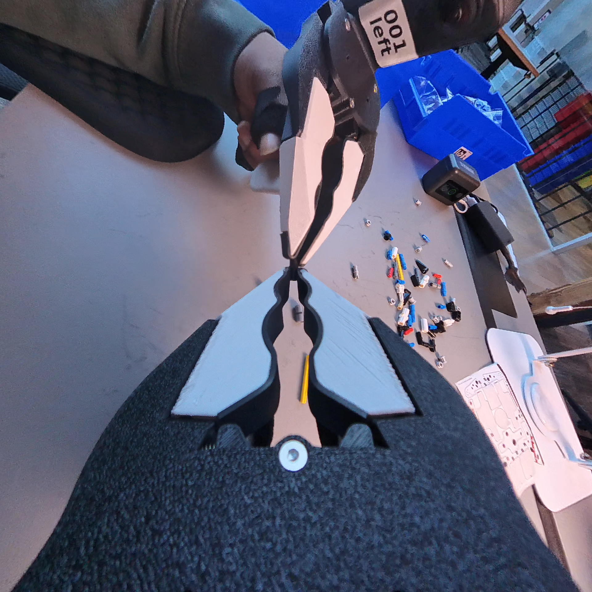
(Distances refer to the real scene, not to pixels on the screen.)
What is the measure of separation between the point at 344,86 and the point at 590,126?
5.513 meters

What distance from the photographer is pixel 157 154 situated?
0.219 meters

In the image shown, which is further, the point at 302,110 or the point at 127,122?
the point at 127,122

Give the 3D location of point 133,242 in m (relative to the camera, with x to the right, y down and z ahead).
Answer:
(-0.125, -0.041, 0.190)

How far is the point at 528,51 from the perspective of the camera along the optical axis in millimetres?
4037

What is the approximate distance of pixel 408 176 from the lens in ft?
1.478

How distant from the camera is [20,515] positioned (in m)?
0.120

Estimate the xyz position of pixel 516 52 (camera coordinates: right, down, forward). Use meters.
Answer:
(1.936, -2.139, 2.180)

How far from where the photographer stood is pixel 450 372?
1.009 feet

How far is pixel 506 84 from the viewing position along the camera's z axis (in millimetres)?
4201

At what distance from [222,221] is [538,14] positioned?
23.090ft

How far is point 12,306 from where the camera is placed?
14.6 cm

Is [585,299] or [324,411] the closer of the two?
[324,411]

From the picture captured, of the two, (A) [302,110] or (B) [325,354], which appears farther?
(A) [302,110]

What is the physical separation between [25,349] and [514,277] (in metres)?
0.696

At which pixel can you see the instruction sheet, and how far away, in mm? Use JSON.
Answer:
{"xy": [499, 422], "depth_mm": 308}

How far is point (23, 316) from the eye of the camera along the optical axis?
5.78 inches

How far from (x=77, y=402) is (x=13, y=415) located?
2.6cm
